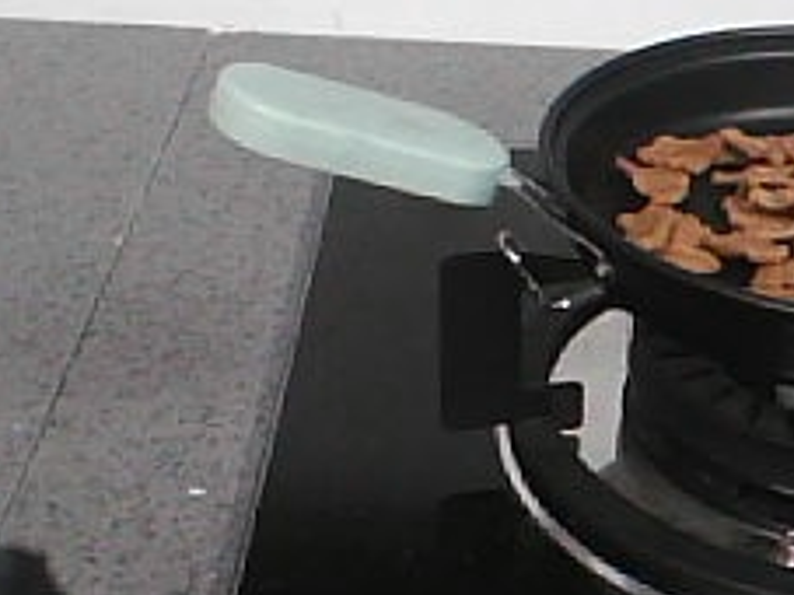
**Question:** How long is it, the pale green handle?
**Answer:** 63 mm end to end.

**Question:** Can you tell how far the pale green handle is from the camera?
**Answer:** 353 mm from the camera.

